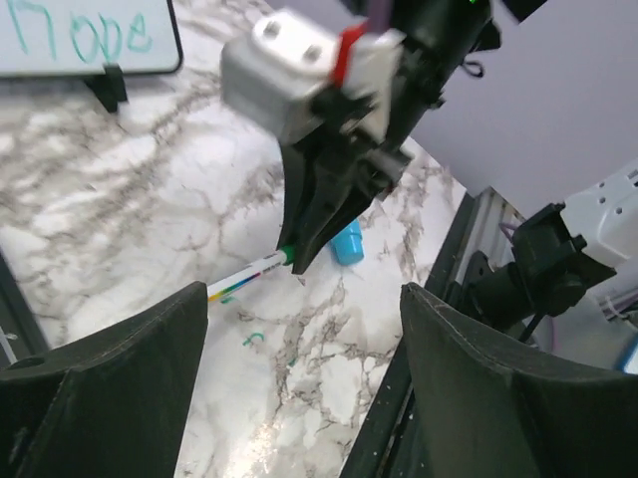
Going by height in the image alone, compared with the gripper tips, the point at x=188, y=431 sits lower.
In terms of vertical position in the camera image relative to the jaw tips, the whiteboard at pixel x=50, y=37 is further up.
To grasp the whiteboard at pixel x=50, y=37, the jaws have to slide left.
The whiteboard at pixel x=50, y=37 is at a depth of 29.3 cm.
